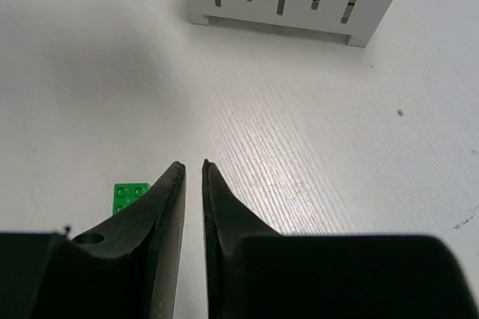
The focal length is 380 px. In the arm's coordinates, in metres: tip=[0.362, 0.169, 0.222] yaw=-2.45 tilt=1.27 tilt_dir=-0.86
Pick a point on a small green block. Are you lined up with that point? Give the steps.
Small green block: at (127, 193)
Going straight down, the gripper lands at: (214, 231)
Error right in the image ≈ -0.080 m
Error up in the image ≈ 0.032 m
Image right, in the arm's axes = (cos(yaw), sin(yaw)) = (cos(-2.45), sin(-2.45)) = (-0.770, -0.638)
Image up, in the arm's axes = (-sin(yaw), cos(yaw)) = (0.638, -0.770)
Move = error right × image right + error up × image up = -0.080 × (-0.770, -0.638) + 0.032 × (0.638, -0.770) = (0.082, 0.026) m
Target = tip + move = (0.362, 0.169) + (0.082, 0.026) = (0.444, 0.195) m
Length of the move = √(0.082² + 0.026²) = 0.086 m
Lined up (within 0.02 m)? 0.086 ≥ 0.02, so no
